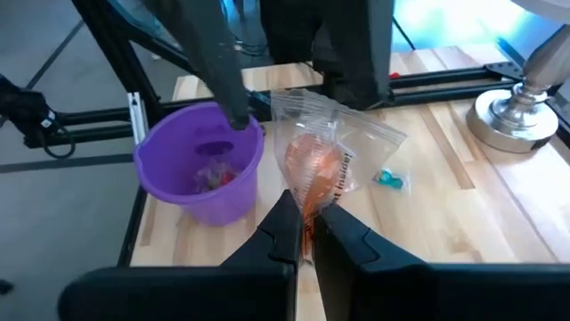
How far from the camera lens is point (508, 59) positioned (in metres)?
0.62

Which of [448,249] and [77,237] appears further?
[77,237]

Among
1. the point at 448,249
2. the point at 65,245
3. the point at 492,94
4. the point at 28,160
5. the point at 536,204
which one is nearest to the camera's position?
the point at 448,249

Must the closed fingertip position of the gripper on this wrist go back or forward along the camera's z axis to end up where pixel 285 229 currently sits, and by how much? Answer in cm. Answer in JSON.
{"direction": "back", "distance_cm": 3.5}

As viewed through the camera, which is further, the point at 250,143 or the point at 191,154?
the point at 191,154

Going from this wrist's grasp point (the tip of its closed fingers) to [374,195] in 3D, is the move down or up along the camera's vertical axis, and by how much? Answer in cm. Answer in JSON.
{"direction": "down", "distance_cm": 3.8}

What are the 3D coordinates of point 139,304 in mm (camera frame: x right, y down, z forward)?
(-18, 18, 36)

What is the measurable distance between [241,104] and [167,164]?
1.227ft

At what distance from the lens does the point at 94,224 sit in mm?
1437

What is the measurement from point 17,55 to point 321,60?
3.63 metres

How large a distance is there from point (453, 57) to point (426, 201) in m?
0.41

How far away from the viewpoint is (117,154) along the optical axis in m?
1.75

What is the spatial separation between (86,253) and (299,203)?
5.260ft

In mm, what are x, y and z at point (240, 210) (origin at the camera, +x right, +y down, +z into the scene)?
(-65, 76, 434)

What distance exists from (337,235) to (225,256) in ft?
1.25

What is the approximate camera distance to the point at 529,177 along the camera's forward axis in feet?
1.50

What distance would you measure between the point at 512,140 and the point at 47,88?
313.0 centimetres

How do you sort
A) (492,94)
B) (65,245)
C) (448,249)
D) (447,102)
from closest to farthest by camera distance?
(448,249) → (492,94) → (447,102) → (65,245)

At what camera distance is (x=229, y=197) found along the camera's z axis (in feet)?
1.20

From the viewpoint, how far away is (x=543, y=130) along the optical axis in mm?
470

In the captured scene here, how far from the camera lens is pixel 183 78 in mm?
706

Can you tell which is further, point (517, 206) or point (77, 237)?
point (77, 237)

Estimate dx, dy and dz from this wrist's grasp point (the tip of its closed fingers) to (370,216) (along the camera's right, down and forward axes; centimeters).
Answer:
(12.0, 6.7, 33.0)

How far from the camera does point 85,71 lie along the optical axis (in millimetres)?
2542

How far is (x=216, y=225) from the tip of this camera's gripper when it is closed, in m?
0.36

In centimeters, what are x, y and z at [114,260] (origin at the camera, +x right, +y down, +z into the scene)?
(-76.9, 45.6, 130.0)

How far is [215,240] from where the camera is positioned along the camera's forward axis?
0.43 meters
